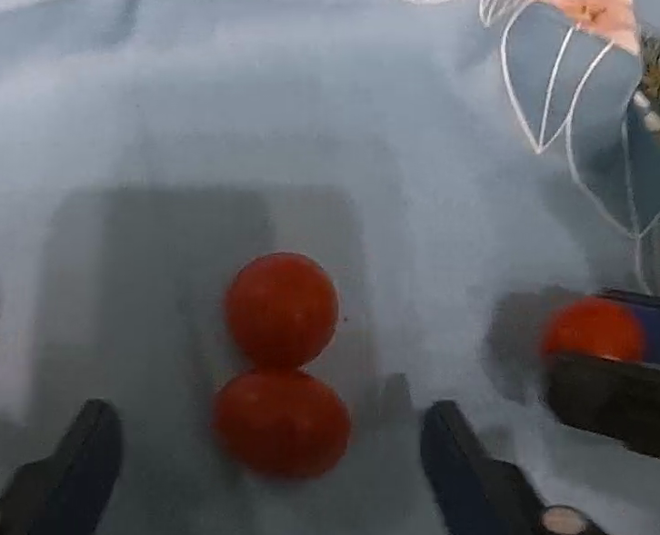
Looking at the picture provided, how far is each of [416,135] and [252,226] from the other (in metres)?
0.071

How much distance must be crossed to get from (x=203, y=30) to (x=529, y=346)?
15.0cm

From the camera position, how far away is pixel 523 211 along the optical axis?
0.187 metres

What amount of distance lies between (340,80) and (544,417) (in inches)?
5.24

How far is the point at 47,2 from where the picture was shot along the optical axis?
14.8 cm

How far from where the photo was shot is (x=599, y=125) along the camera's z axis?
7.69 inches

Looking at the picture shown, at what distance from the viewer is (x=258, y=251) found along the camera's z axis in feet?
0.508

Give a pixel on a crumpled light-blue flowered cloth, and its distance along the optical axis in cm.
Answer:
(134, 55), 17.2 cm

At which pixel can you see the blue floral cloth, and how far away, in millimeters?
(189, 55), 179 millimeters

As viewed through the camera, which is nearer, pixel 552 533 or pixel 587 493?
pixel 552 533

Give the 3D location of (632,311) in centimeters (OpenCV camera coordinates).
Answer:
(8.2, 1.1, 13.4)

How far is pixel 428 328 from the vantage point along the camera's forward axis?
0.156 meters

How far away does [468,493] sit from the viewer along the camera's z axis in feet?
0.299

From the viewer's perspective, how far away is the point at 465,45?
0.215 metres

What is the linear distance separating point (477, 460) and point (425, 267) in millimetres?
81

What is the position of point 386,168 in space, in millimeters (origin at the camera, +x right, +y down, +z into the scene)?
(19, -32, 181)

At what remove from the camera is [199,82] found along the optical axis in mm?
178

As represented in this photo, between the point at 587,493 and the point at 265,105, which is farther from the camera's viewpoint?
the point at 265,105

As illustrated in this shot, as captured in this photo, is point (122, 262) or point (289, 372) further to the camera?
point (122, 262)
